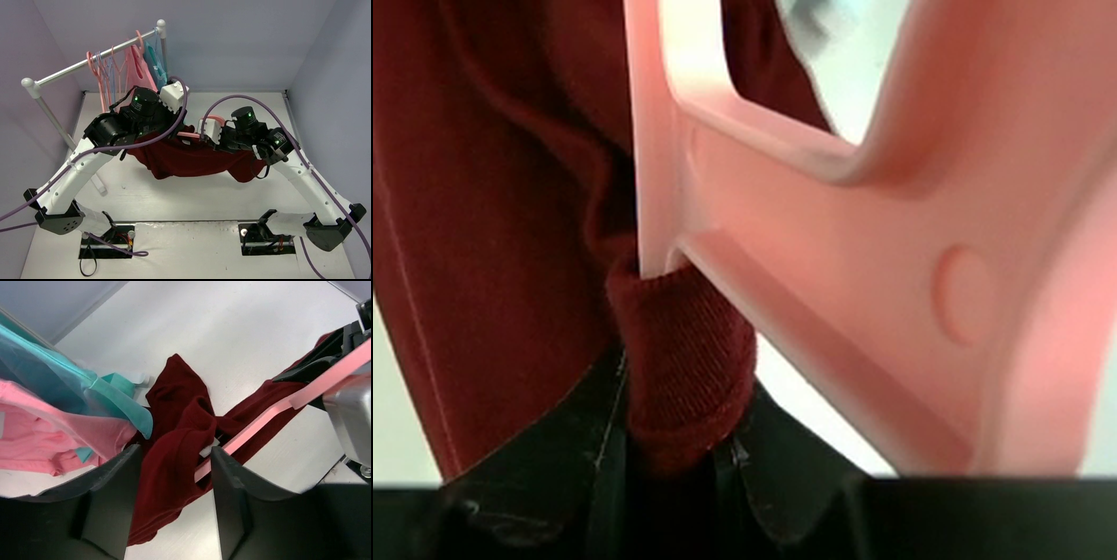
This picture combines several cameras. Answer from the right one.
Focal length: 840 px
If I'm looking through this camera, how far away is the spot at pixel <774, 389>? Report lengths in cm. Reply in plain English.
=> About 49.3 cm from the camera.
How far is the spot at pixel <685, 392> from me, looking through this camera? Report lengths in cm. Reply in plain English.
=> Approximately 9.8 cm.
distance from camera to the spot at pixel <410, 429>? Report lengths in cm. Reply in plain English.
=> The spot at pixel <410, 429> sits about 39.4 cm away.
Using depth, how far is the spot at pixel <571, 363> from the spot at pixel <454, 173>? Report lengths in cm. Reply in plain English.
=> Straight line: 4.0 cm.
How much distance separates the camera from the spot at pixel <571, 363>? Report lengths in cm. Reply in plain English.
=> 14.9 cm from the camera.
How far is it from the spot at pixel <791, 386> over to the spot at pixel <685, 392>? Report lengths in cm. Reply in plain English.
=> That's roughly 40.4 cm.
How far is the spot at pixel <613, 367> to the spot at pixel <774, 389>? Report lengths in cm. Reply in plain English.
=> Roughly 37.8 cm.
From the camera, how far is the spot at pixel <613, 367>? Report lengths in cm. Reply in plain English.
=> It's roughly 12.0 cm from the lens.
